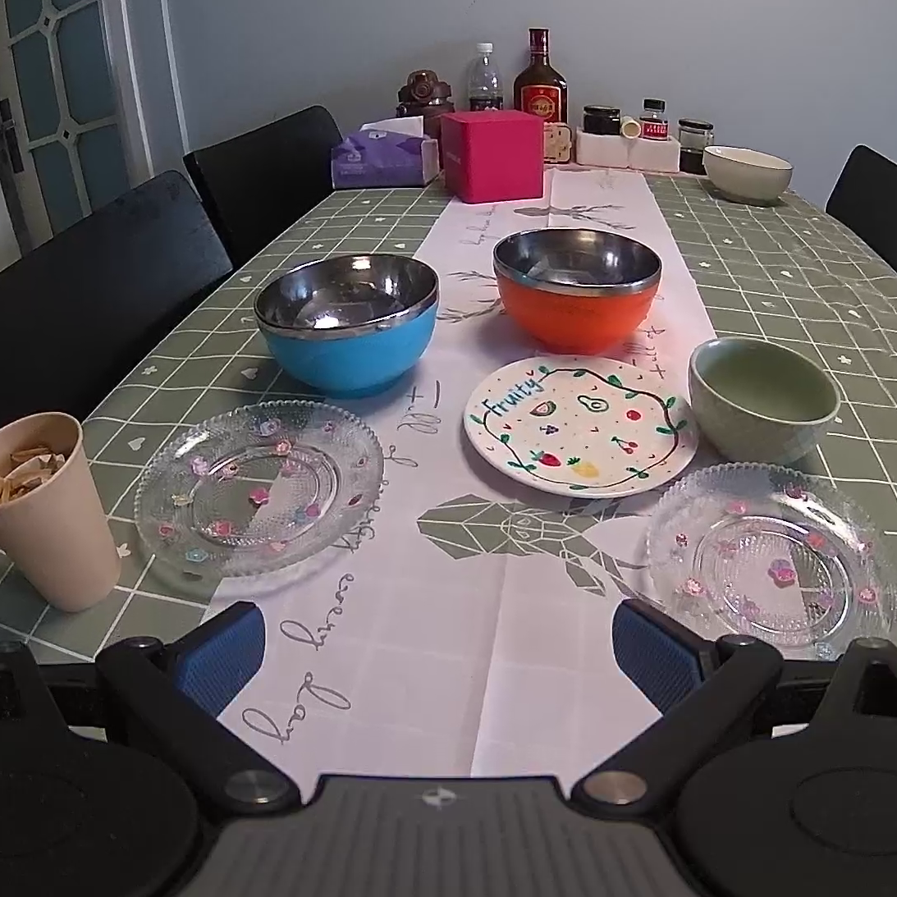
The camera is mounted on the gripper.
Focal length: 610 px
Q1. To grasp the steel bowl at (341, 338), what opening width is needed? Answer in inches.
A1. roughly 4.5 in

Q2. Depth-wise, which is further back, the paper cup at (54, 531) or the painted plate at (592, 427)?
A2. Farther: the painted plate

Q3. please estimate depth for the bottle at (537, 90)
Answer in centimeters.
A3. About 94.6 cm.

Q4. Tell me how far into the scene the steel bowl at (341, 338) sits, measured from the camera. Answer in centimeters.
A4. I'd say 36.6 cm.

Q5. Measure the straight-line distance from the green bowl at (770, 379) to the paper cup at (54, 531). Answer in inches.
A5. Straight line: 16.9 in.

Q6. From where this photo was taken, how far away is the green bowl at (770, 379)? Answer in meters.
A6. It's about 0.365 m away.

